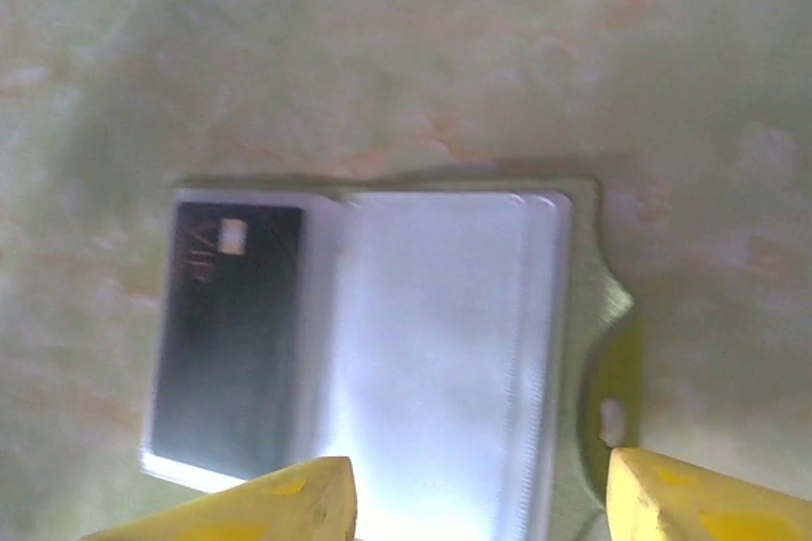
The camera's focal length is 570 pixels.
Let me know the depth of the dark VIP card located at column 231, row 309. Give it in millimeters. The camera is 181 millimeters from the dark VIP card located at column 231, row 309.
